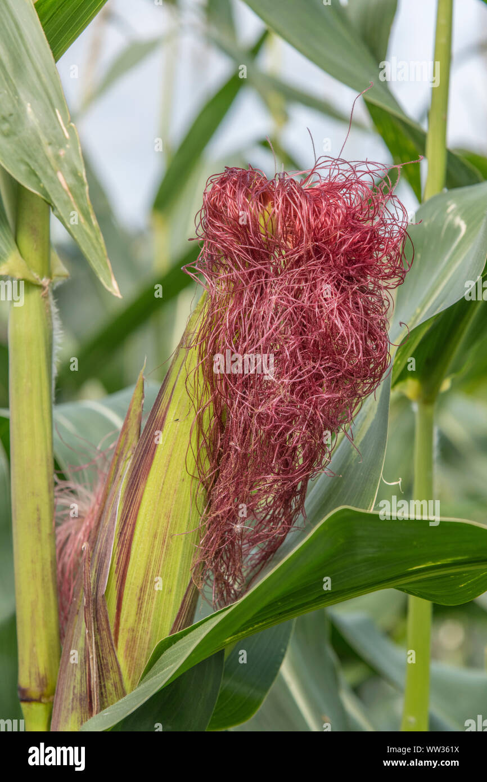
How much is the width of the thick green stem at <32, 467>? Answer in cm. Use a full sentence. For the thick green stem at <32, 467>, the width is 1.8 centimetres.
